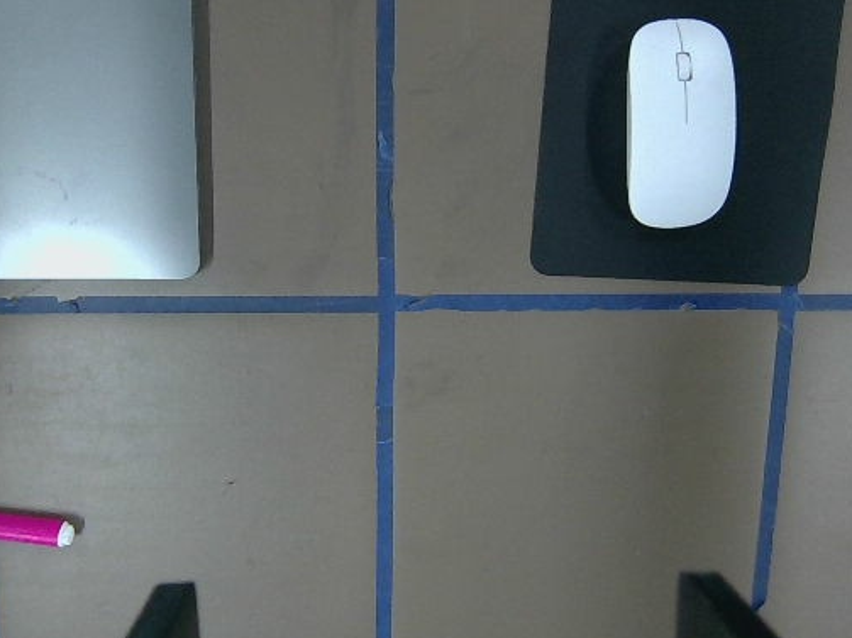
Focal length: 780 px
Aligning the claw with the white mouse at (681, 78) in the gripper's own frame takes fifteen centimetres right and sixteen centimetres up.
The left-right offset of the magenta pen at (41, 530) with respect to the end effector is twenty-one centimetres left.
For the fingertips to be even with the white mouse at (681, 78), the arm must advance twenty-seven centimetres.
